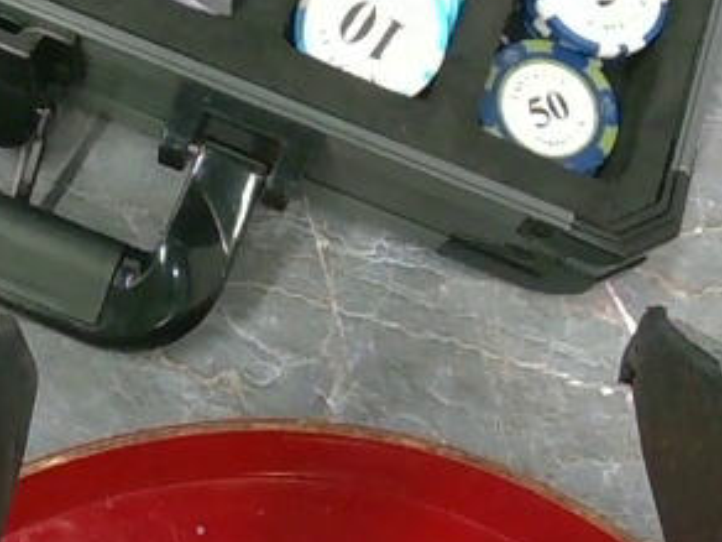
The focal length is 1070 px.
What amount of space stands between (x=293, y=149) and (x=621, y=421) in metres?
0.122

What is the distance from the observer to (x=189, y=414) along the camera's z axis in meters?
0.277

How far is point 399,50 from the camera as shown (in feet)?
0.892

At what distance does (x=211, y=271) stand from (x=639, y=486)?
0.429 ft

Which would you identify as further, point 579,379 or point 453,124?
point 579,379

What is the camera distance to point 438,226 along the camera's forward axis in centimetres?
27.9

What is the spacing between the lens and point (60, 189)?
0.936 feet

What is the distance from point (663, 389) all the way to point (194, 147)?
0.147m

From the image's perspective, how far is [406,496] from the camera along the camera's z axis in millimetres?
274

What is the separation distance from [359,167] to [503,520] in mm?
96

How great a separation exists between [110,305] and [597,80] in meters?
0.141

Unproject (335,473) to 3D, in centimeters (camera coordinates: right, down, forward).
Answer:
(-0.6, 5.0, 26.9)

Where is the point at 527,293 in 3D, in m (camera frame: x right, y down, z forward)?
(0.048, 0.006, 0.306)

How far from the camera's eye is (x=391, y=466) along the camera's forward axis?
26.5 cm

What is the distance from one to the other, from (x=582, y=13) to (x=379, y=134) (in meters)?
0.072

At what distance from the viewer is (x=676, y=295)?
315 millimetres

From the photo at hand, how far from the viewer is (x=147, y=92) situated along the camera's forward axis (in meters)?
0.263

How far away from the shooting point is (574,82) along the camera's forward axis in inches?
11.20

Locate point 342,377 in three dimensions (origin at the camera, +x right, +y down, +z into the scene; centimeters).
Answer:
(-0.5, 2.8, 28.8)
